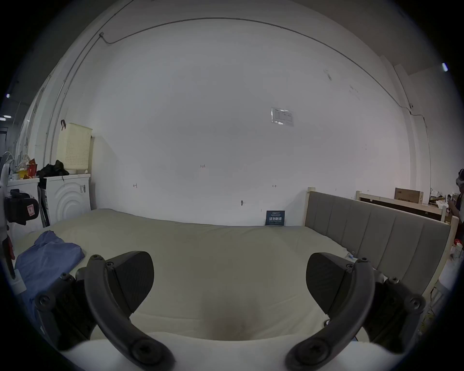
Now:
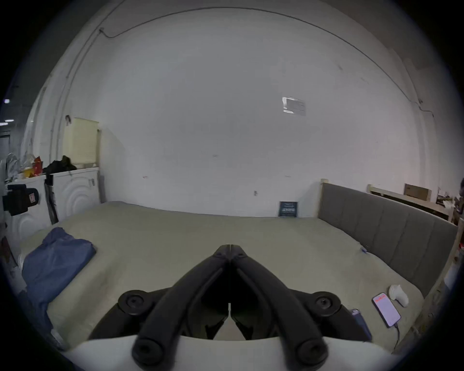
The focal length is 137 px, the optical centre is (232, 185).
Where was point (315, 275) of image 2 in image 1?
[298, 283]
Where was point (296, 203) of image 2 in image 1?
[283, 212]
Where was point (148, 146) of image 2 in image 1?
[138, 154]
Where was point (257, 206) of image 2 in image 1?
[244, 215]
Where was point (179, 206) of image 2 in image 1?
[168, 215]
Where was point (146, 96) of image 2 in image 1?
[138, 105]
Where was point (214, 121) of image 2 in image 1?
[202, 132]
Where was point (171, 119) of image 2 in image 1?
[161, 129]
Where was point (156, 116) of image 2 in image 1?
[147, 125]
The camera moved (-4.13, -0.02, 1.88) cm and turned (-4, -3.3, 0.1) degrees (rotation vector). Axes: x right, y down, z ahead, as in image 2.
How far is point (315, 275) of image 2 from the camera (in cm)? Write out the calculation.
Match in image 1: (298, 283)
Lens distortion: too large to triangulate
Estimated depth ≈ 39.5 cm
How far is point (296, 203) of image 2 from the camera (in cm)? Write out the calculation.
Match in image 1: (283, 212)
Lens distortion: too large to triangulate
Estimated depth ≈ 112.7 cm
